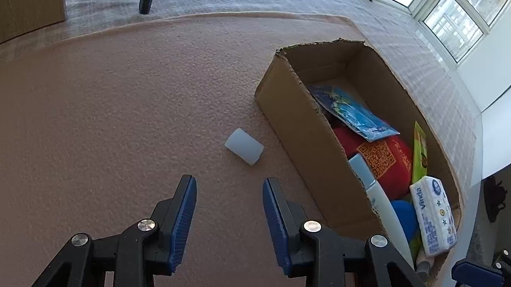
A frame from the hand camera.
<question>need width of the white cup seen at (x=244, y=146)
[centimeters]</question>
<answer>2</answer>
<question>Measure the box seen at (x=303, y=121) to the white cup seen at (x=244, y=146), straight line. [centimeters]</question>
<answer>5</answer>
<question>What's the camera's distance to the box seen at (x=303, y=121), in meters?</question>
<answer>0.17</answer>
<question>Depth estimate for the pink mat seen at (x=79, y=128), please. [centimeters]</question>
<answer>17</answer>
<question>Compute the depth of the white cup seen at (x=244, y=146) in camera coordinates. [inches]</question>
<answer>8</answer>
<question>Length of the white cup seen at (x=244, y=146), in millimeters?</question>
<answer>31</answer>
